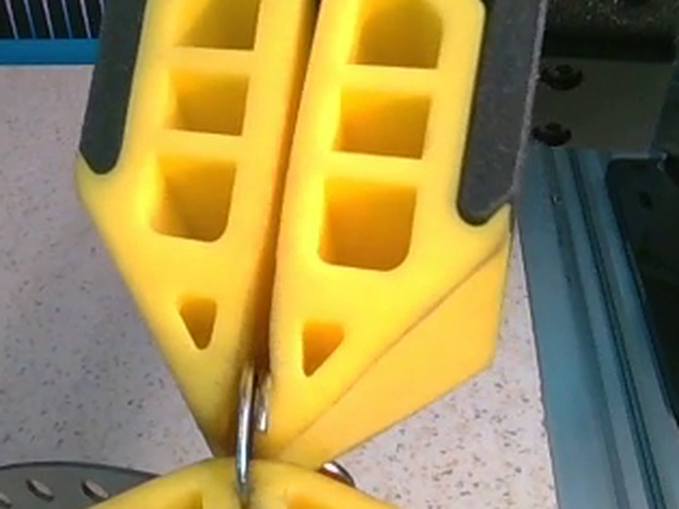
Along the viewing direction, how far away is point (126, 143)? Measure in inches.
around 4.0 in
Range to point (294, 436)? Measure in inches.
around 3.7 in
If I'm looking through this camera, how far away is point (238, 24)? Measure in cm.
around 10.7 cm
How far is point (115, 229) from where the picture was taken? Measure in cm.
around 9.9 cm
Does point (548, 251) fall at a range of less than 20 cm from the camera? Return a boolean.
false
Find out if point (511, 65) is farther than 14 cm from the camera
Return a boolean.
false
